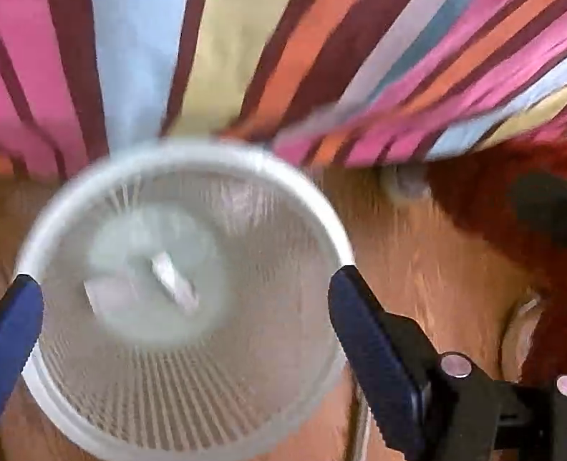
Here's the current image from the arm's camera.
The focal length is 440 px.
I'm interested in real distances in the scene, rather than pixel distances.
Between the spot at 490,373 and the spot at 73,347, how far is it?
~696 millimetres

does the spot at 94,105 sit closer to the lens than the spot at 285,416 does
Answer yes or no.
yes

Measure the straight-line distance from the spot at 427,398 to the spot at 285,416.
~286 millimetres

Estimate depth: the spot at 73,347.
~348 millimetres

